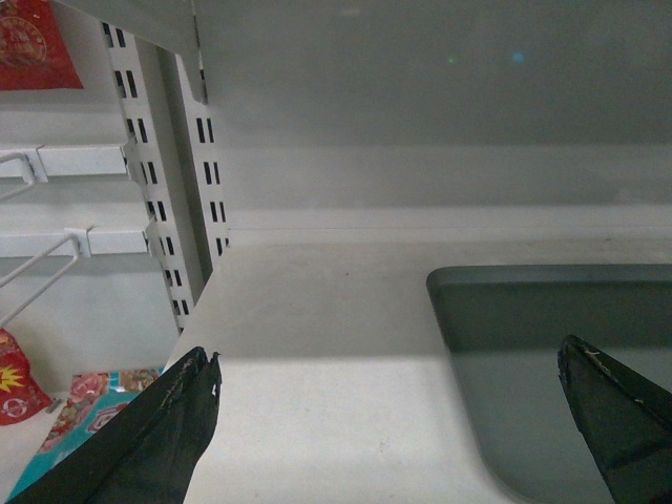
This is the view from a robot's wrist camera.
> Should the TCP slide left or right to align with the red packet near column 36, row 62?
left
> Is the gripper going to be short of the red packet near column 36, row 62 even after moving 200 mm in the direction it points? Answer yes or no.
yes
